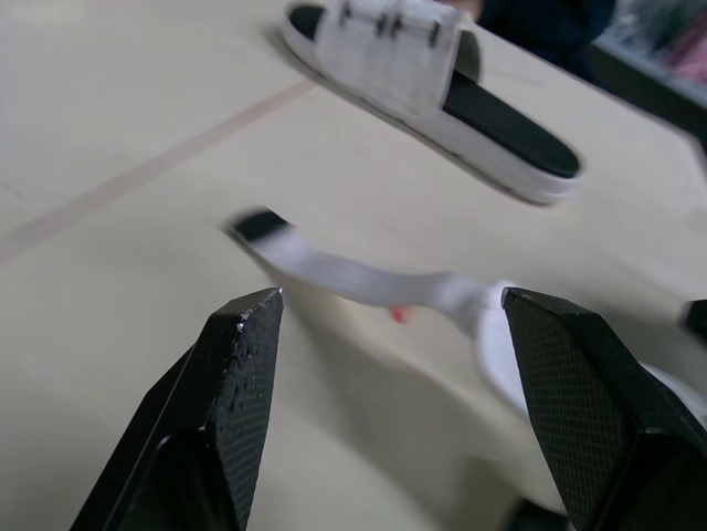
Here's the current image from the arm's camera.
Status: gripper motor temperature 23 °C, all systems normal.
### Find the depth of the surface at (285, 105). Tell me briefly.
Approximately 267 mm.

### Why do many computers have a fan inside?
The fan moves air through the computer to keep its parts from overheating.

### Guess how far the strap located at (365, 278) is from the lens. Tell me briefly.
Roughly 174 mm.

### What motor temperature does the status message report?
The gripper motor temperature is 23 °C.

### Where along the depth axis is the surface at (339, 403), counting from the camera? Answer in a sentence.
Its depth is about 148 mm.

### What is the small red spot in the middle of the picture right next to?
A white strap

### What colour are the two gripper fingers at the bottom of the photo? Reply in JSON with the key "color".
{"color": "black"}

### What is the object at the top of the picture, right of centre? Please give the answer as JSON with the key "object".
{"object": "slide sandal"}

